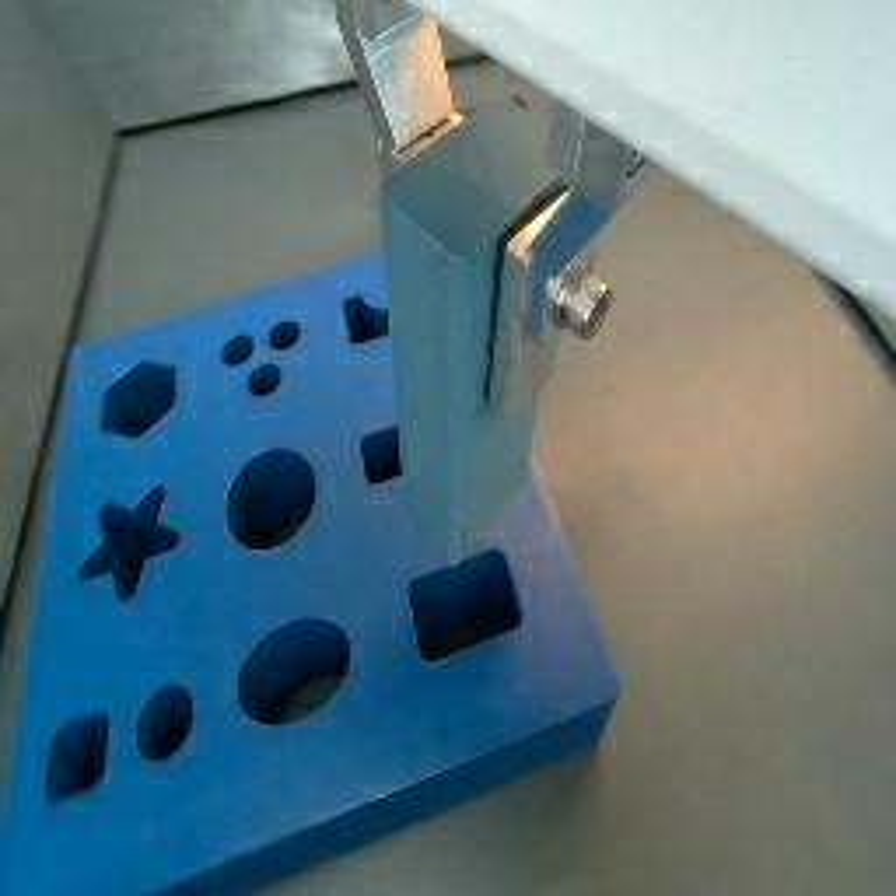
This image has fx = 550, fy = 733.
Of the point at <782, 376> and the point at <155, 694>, the point at <155, 694> is higher.
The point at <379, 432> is 4.8 cm above the table.
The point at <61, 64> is 4.1 cm above the table.
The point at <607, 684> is 4.9 cm above the table.
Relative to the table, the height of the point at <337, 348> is 4.9 cm.
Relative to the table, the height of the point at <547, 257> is 18.6 cm.
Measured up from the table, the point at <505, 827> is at 0.0 cm.
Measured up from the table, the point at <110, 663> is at 5.0 cm.
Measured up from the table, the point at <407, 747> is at 4.9 cm.
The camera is 25.7 cm above the table.
